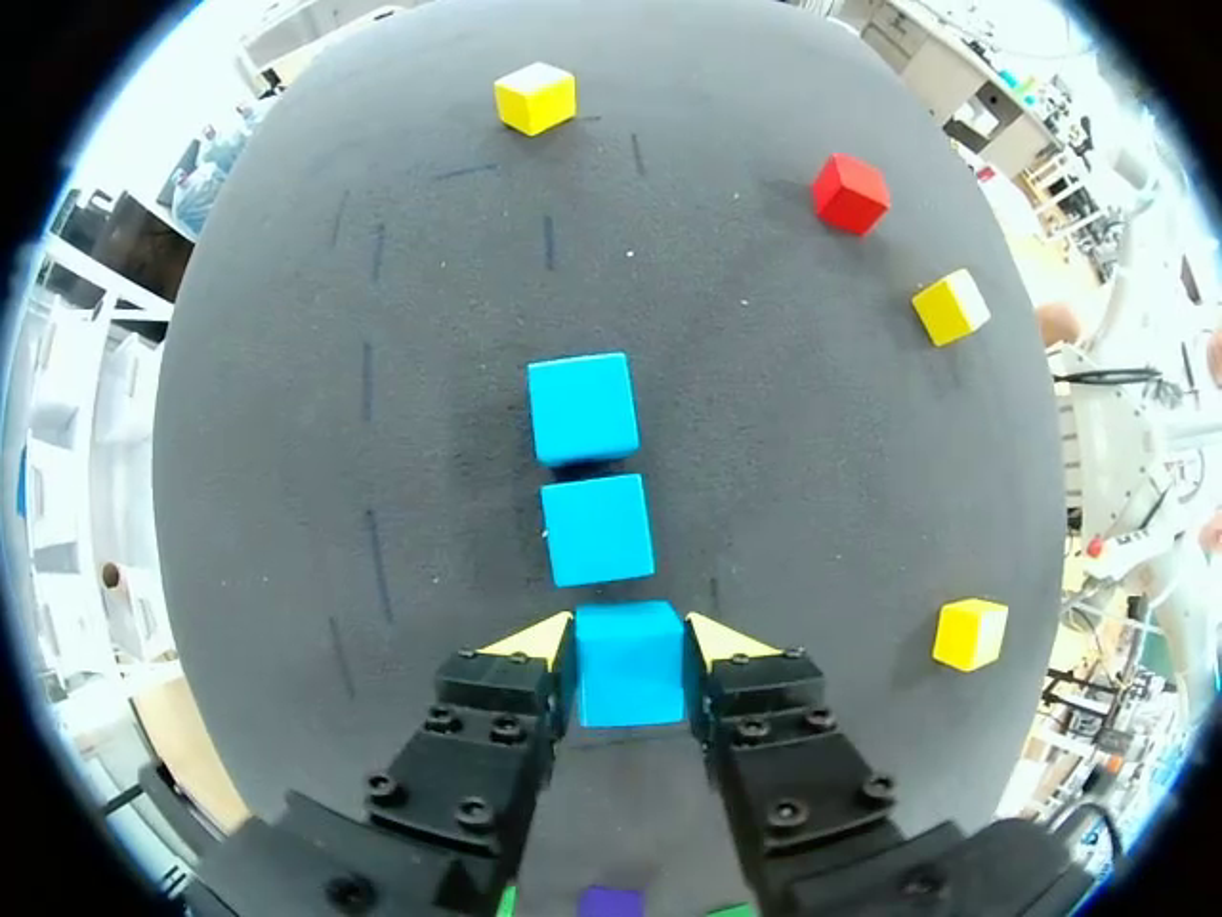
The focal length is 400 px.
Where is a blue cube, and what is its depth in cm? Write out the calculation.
Pixel: (583, 411)
Endpoints: (576, 359), (589, 461)
Apparent span = √((589 − 576)² + (461 − 359)²) = 103 px
True span ≈ 3.1 cm
Distance from the camera = focal length × true span / apparent span = 400 × 3.1 / 103 = 12.0 cm
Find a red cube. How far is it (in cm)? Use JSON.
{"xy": [850, 191], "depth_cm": 13.7}
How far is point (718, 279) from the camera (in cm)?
15.6
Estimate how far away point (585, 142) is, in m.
0.157
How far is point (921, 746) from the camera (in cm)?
15.0
